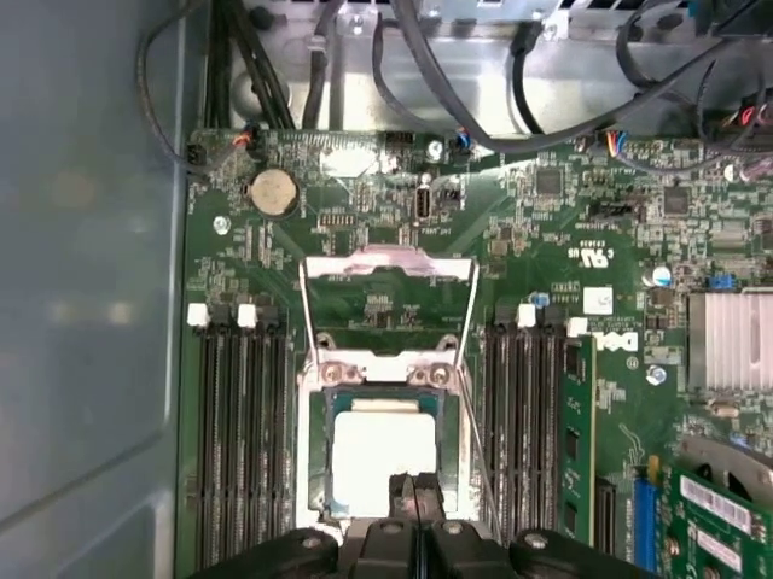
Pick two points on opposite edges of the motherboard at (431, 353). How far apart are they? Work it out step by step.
Actual span ≈ 25.1 cm
Edges: (182, 353), (764, 355)
Span in pixels = √((764 - 182)² + (355 - 353)²) = 582 px
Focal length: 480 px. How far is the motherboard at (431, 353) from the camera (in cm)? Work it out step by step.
Distance from the camera = focal length · actual span / span in pixels = 480 · 25.1 / 582 = 20.7 cm
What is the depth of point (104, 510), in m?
0.158
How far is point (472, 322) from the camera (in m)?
0.213
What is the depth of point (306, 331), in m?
0.211
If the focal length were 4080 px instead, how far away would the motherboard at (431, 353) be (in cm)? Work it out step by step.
Distance from the camera = focal length · actual span / span in pixels = 4080 · 25.1 / 582 = 176.0 cm
